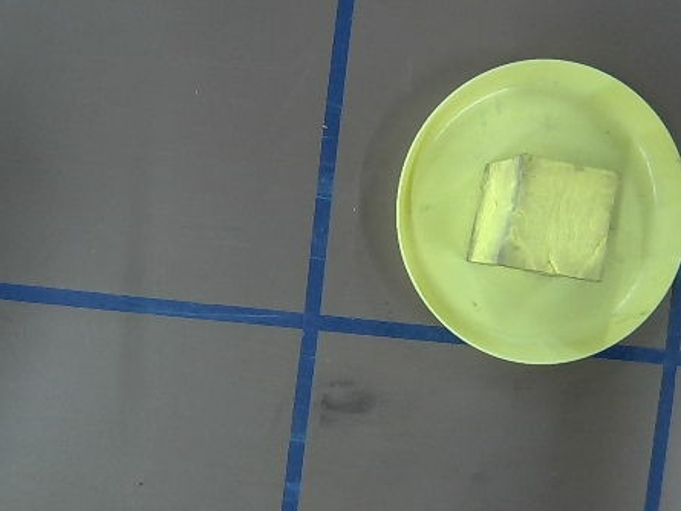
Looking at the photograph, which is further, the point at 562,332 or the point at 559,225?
the point at 562,332

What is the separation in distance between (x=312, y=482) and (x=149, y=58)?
276 millimetres

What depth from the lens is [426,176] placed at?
1.441 ft

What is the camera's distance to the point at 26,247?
1.357ft

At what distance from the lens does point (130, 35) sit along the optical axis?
0.42 metres

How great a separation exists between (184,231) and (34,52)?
5.32 inches

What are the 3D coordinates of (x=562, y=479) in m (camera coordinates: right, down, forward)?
(0.143, 0.145, 0.457)

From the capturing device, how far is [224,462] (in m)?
0.43

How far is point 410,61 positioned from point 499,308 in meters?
0.16

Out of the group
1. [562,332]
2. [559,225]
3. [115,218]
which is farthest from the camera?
[562,332]

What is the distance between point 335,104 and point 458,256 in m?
0.12

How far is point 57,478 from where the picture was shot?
1.372 ft

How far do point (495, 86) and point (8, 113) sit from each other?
0.29 meters

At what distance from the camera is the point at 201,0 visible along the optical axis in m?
0.42

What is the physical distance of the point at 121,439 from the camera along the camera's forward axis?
1.385 feet

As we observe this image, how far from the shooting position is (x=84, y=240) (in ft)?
1.37

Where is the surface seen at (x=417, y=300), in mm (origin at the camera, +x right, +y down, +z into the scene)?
(48, 28, 443)

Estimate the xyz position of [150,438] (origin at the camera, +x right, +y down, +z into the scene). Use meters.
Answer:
(-0.115, 0.111, 0.424)

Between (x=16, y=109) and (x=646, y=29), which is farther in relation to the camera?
(x=646, y=29)

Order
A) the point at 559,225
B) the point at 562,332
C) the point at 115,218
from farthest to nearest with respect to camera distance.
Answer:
the point at 562,332, the point at 115,218, the point at 559,225

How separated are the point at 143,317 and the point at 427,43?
0.792 ft

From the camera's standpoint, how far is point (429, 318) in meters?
0.44
